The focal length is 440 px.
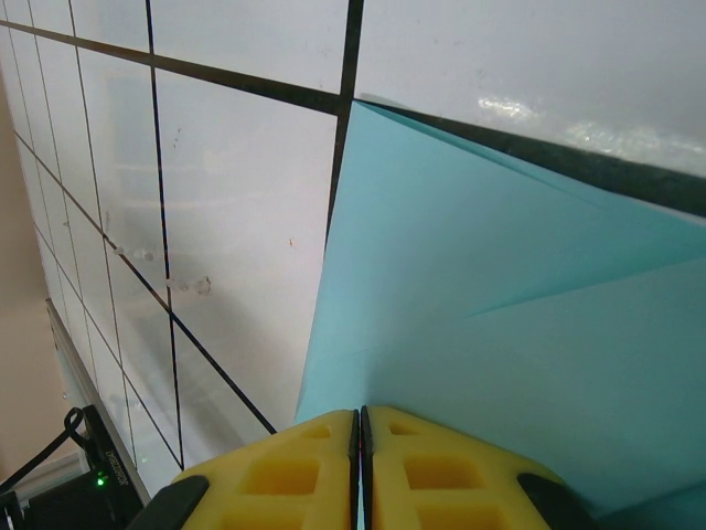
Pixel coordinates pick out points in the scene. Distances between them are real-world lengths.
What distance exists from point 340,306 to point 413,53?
0.173 ft

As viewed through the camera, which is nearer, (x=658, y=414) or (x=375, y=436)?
(x=658, y=414)

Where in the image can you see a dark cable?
(43, 453)

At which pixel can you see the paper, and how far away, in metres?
(519, 287), 0.064 metres

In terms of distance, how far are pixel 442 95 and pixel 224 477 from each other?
66 millimetres

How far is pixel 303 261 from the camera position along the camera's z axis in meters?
0.105

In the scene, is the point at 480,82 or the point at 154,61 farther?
the point at 154,61

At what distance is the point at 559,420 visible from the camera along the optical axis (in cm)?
6.4

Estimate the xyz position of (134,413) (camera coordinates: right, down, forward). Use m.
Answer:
(-0.152, 0.100, 0.301)

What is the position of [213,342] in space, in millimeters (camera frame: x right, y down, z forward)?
(-51, 27, 160)

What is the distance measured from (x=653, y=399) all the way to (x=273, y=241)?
0.283 feet

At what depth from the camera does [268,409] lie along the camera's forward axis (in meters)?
0.137

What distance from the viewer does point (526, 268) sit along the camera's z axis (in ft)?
0.205

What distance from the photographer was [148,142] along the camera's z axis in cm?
16.5

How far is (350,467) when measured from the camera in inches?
2.64

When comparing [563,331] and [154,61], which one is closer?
[563,331]

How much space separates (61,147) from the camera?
0.959 feet

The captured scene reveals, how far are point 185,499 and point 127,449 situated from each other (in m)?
0.362

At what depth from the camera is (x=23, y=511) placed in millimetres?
356
